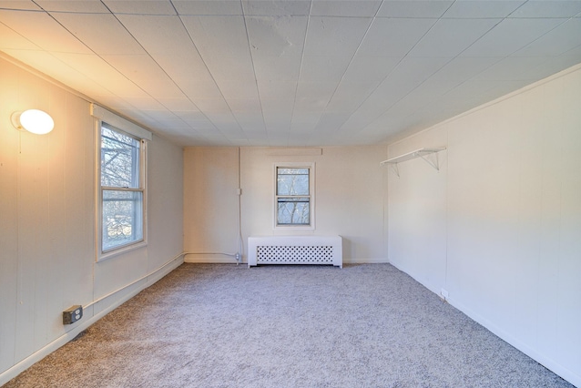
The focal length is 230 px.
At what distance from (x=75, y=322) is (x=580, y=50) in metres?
4.25

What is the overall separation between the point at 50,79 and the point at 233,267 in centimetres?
336

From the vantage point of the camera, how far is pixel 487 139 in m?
2.25

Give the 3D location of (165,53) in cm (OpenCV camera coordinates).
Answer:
(-80, -90, 149)

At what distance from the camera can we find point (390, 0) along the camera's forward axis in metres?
1.07

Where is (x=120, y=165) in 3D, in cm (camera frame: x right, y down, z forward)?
(-202, -34, 275)

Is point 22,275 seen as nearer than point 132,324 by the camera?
Yes

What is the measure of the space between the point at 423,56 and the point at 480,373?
225cm

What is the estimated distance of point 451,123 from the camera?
2734 millimetres

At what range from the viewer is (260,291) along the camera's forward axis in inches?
123

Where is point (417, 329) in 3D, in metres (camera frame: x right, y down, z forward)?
(1.21, 1.29, 2.21)

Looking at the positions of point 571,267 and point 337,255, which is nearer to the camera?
point 571,267

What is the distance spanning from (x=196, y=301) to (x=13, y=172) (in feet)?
6.69

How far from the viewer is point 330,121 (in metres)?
2.89

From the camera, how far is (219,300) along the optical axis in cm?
285

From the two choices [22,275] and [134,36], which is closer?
[134,36]

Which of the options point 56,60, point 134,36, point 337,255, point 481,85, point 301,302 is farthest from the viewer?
point 337,255

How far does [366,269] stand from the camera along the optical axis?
13.2 ft

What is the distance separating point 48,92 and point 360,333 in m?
3.33

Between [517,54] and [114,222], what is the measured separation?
3849 millimetres

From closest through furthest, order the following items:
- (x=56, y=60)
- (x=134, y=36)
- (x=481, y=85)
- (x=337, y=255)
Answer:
(x=134, y=36) < (x=56, y=60) < (x=481, y=85) < (x=337, y=255)

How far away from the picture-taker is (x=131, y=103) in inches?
90.3

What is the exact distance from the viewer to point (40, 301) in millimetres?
1771
